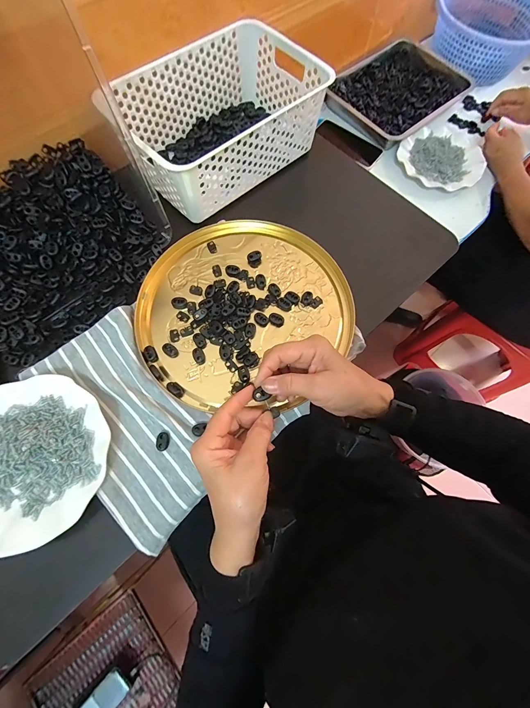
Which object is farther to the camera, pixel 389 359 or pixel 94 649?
pixel 389 359

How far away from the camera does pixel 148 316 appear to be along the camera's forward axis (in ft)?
1.411

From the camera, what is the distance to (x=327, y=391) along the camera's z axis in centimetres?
29.1

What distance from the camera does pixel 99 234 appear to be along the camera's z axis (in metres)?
0.431

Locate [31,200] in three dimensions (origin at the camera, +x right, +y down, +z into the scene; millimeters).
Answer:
(-319, -209, 416)

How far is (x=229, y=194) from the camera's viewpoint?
48.2 cm

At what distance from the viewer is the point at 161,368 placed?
0.407m

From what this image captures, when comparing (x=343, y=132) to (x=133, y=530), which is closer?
(x=133, y=530)

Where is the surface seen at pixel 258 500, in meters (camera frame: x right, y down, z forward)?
(-0.006, 0.126, 0.263)

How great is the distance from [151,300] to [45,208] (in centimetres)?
18.7

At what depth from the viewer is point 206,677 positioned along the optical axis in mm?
262

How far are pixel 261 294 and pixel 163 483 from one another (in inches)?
10.90

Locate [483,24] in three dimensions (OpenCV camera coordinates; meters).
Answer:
(0.601, -0.902, 0.836)

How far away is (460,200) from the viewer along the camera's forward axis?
0.651 m

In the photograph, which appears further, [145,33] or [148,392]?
[145,33]

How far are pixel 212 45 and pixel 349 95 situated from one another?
14.98 inches

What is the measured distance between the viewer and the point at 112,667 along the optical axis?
0.628 m

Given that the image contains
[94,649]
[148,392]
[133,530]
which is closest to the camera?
[133,530]

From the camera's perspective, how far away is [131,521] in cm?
34.2

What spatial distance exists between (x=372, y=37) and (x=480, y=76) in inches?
12.56

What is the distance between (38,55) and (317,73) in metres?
0.377

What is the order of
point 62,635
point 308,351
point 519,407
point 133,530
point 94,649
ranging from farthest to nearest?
point 519,407 → point 62,635 → point 94,649 → point 133,530 → point 308,351

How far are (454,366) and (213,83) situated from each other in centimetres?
130.7
